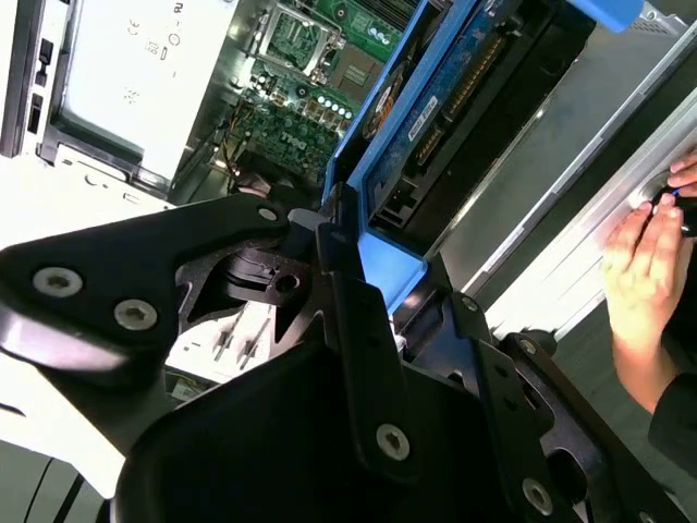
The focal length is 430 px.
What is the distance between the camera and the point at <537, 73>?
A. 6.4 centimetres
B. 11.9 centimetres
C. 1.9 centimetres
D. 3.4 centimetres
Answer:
B
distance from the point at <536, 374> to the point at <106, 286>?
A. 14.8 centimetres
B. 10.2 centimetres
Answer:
B
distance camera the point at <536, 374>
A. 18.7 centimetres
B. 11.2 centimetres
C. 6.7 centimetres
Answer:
B
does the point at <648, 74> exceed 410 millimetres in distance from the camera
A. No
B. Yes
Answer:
A
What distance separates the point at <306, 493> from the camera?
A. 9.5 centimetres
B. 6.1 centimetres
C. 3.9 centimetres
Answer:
B
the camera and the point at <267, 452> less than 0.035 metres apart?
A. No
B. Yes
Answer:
A
